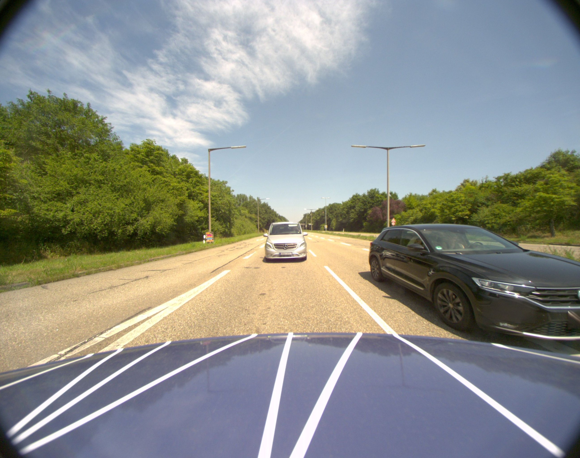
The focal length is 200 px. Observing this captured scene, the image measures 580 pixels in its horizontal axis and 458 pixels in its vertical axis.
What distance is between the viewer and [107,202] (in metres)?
12.9

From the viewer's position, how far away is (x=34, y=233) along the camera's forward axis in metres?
12.5

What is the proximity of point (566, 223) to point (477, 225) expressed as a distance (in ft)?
25.6

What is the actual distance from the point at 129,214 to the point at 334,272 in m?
14.4

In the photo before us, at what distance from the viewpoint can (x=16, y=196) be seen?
12.1m

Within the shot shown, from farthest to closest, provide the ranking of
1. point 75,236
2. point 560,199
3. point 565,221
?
1. point 565,221
2. point 560,199
3. point 75,236

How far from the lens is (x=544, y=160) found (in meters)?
26.7

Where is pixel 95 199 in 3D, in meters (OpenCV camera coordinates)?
(-12.21, -1.96, 12.71)

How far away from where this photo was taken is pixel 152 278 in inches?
282

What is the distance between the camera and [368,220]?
61.2 m

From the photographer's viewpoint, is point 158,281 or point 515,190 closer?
point 158,281

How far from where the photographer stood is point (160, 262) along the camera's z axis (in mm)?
10490

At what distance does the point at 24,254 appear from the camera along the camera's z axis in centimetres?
1027

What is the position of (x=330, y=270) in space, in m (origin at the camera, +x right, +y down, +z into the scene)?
(1.45, 1.47, 7.54)

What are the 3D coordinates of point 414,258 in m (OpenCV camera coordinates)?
(2.16, 0.48, 3.58)

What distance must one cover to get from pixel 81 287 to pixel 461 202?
38.6 m

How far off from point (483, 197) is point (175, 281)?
37.9 meters

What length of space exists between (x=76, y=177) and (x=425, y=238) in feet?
58.5

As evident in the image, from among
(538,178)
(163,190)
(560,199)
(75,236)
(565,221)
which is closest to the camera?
(75,236)

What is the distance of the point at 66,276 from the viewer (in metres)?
6.83

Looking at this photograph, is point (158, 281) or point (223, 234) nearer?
point (158, 281)

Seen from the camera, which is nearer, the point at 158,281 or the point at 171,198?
the point at 158,281

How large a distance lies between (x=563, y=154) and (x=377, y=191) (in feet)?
118
